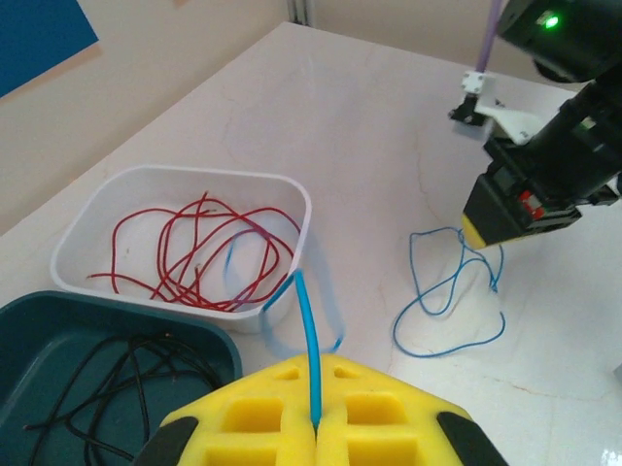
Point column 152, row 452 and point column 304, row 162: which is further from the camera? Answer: point column 304, row 162
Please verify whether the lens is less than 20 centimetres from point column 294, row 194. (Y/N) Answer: N.
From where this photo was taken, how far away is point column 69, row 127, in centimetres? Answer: 50.6
